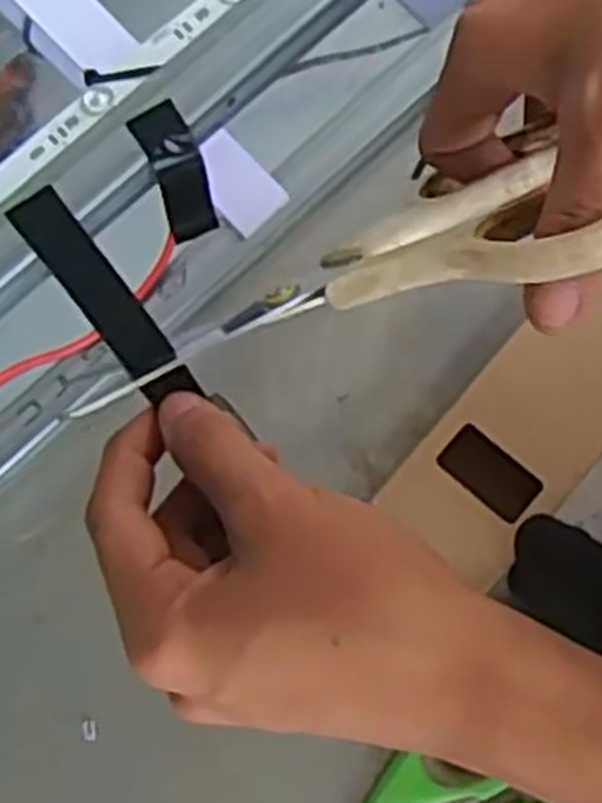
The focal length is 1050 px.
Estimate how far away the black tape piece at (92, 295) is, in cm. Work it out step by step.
Edge pixels: (26, 199), (175, 392)
Physical size: about 7.2 cm
Size in pixels = sqrt((175 - 26)^2 + (392 - 199)^2) = 244 px
Distance = focal length * physical size / size in pixels = 1050 * 7.2 / 244 = 31.0 cm
